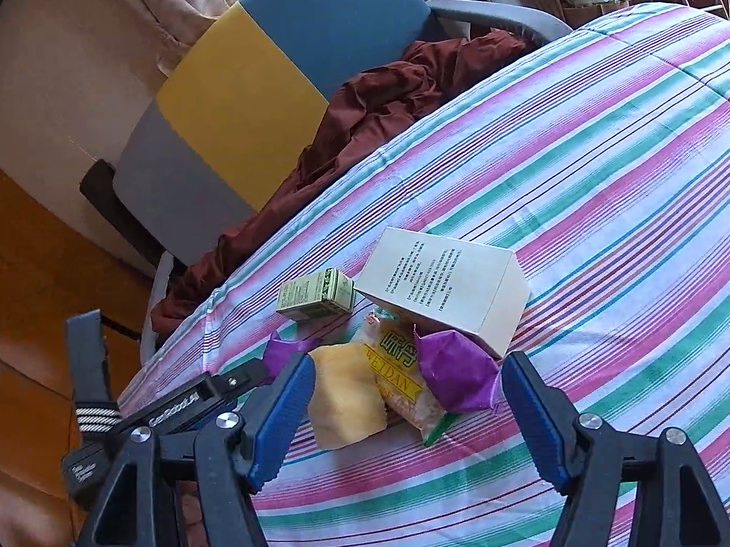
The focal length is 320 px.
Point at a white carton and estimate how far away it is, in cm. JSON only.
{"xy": [471, 288], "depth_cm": 17.0}
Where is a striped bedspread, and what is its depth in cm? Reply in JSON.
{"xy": [652, 162], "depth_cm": 18.8}
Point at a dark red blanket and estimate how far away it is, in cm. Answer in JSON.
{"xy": [387, 98], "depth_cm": 49.6}
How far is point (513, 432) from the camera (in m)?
0.164
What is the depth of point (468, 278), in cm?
17.3
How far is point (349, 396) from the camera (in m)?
0.178
